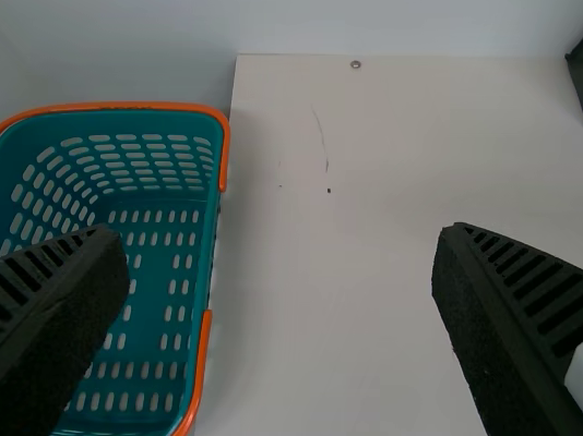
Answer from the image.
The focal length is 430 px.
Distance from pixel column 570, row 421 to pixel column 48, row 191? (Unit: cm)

approximately 61.4 cm

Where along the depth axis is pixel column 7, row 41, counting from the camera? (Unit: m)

approximately 0.607 m

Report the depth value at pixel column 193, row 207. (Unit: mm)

approximately 675 mm

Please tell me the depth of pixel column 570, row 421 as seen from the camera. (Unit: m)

approximately 0.061 m

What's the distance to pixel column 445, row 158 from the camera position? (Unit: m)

approximately 0.523 m

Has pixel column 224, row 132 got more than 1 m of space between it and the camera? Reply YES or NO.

NO

